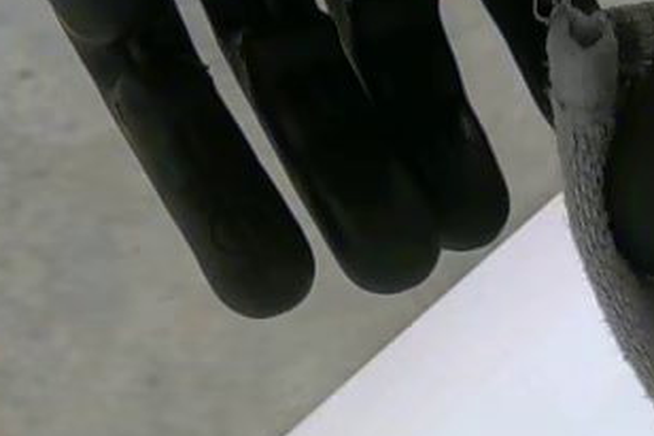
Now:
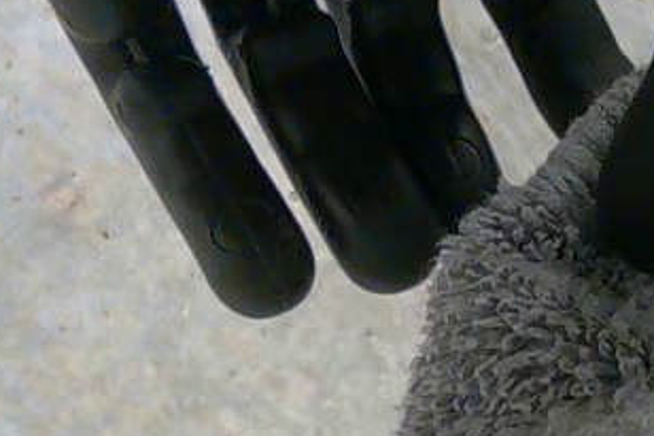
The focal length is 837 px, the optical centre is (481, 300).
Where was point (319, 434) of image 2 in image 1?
[49, 315]
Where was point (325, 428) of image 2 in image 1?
[56, 309]
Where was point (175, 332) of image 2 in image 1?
out of view
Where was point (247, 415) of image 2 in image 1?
out of view
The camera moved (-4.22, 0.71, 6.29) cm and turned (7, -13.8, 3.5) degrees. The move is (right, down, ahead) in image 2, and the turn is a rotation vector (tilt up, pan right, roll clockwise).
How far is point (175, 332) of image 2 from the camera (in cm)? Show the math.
In image 1: out of view, so can't triangulate
Depth by eye: about 55.1 cm
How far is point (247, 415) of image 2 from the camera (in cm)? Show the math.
In image 1: out of view, so can't triangulate
Depth by eye: about 55.9 cm
